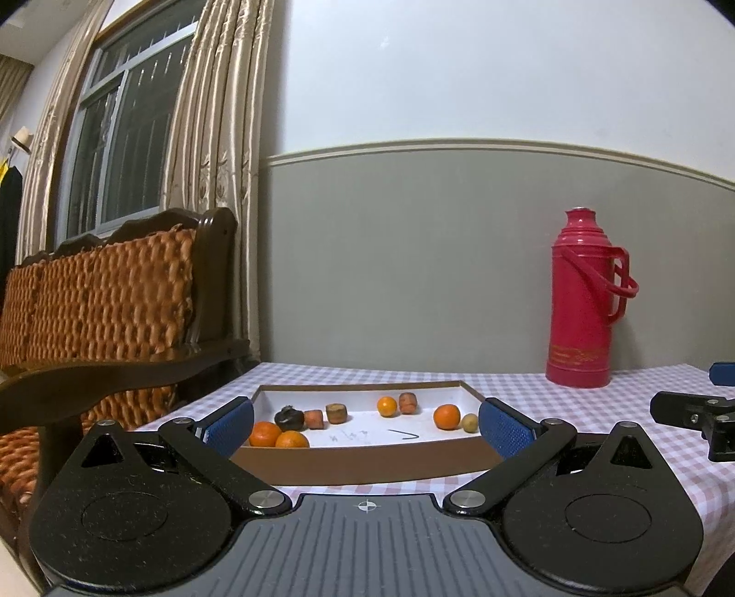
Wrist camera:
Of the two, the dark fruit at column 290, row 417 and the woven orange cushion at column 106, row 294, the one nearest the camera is the dark fruit.
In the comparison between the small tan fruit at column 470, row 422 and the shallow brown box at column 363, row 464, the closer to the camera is the shallow brown box.
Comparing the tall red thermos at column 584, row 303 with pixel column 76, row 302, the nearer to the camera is the tall red thermos at column 584, row 303.
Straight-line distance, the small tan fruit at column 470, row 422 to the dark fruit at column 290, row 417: twenty-five centimetres.
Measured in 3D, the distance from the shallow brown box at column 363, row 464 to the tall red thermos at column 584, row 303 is fifty-four centimetres.
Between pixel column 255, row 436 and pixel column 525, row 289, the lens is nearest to pixel column 255, row 436.
